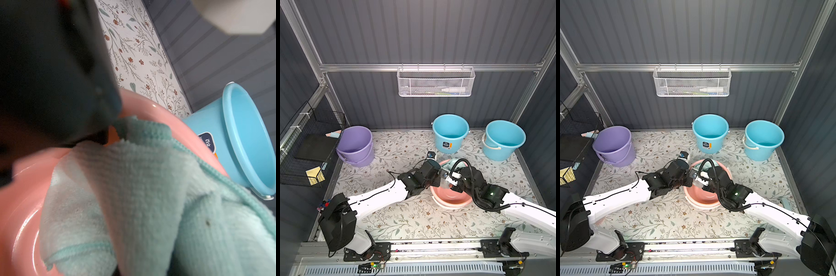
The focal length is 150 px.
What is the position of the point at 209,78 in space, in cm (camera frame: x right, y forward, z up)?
(24.1, 50.6, 18.7)

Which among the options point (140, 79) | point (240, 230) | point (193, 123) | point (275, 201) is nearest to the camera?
point (240, 230)

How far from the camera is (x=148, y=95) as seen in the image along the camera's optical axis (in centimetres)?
41.3

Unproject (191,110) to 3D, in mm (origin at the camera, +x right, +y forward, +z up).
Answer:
(198, 554, 95)

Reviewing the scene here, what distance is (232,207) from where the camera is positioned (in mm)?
71

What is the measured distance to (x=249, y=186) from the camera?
0.274 metres

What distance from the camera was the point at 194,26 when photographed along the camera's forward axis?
1.608 feet

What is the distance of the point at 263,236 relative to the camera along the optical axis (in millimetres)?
67

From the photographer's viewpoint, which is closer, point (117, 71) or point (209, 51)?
point (117, 71)

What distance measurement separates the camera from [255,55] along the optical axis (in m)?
0.403

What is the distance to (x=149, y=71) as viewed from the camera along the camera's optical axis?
0.443 m

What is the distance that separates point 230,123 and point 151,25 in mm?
434

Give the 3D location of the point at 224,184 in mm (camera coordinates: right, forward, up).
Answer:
(44, 75, -21)

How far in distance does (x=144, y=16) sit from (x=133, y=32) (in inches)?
4.27

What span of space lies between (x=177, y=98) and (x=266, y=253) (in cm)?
47.1

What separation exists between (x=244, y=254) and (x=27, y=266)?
0.198 meters

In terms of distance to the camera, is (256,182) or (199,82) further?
(199,82)

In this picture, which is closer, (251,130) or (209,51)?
(251,130)

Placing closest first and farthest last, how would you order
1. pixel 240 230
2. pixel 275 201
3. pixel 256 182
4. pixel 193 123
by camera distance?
pixel 240 230 → pixel 256 182 → pixel 193 123 → pixel 275 201

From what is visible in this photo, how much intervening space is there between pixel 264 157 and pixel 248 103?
125 mm

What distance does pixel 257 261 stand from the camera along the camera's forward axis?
6.2cm

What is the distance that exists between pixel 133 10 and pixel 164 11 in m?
0.139

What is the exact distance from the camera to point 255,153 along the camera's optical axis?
360mm
